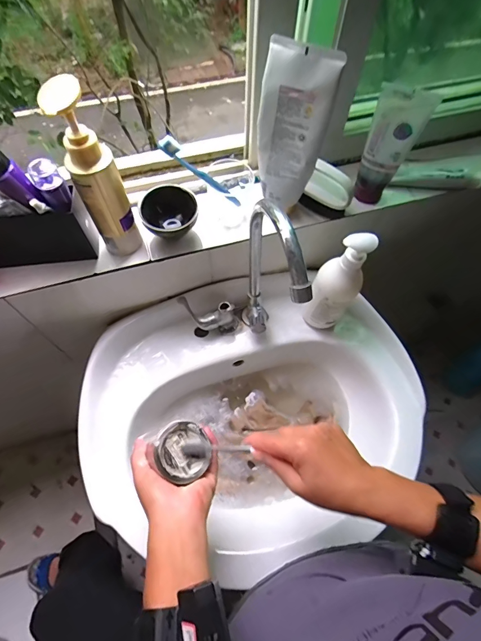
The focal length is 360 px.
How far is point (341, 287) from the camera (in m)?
0.542
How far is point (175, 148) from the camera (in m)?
0.475
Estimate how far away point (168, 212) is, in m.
0.514
